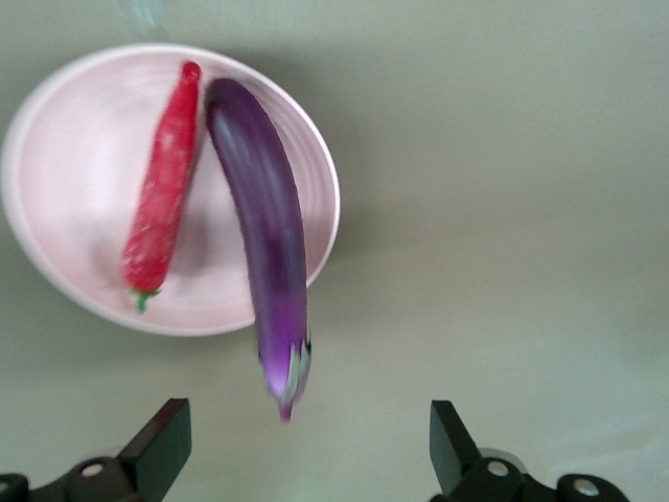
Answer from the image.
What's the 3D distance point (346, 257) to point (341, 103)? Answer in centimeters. Approximately 12.3 cm.
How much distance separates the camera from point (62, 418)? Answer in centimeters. Approximately 35.6 cm.
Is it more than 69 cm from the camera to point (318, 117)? No.
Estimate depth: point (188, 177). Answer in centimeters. Approximately 27.5 cm.
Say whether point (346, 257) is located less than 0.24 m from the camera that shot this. No.
